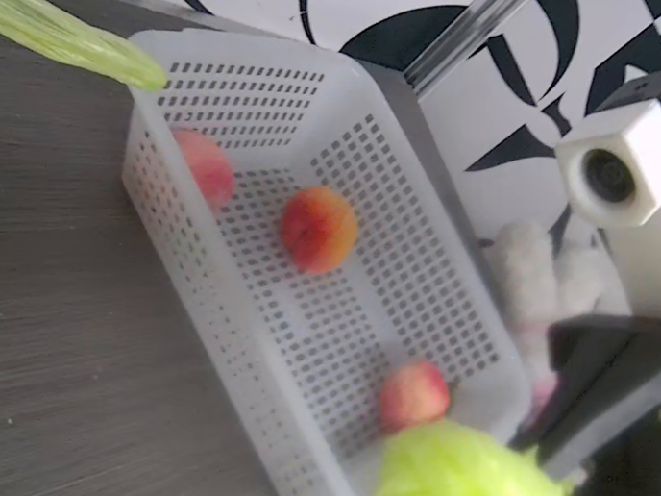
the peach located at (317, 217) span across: 2.6 inches
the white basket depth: 21.8 inches
